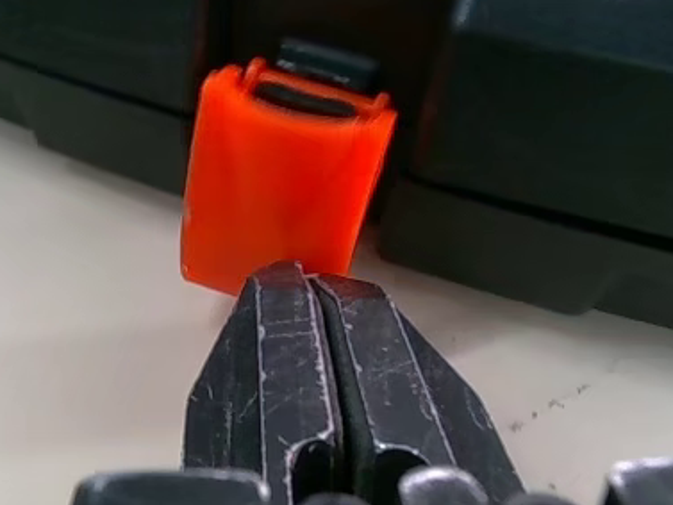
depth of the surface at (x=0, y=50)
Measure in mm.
128 mm

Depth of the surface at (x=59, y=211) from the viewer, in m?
0.142 m

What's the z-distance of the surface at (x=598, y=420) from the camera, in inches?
4.9 in

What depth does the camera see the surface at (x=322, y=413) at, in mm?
64 mm

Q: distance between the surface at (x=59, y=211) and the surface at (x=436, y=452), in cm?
10.6 cm

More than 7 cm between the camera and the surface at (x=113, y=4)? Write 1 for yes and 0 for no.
1

